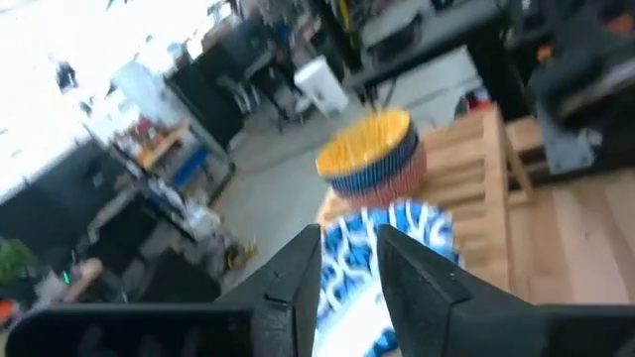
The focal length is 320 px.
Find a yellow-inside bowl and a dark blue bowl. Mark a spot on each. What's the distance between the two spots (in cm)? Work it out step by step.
Yellow-inside bowl: pixel (364, 142), depth ~ 37.0 cm
Dark blue bowl: pixel (355, 182), depth ~ 32.9 cm
Gap in the image plane ~ 4.9 cm
Depth gap = 37.0 - 32.9 = 4.1 cm
Distance = sqrt(gap in the image plane**2 + depth gap**2) = sqrt(4.9**2 + 4.1**2) = 6.4 cm
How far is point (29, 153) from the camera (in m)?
3.866
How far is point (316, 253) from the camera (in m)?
0.083
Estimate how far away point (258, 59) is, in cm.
459.6
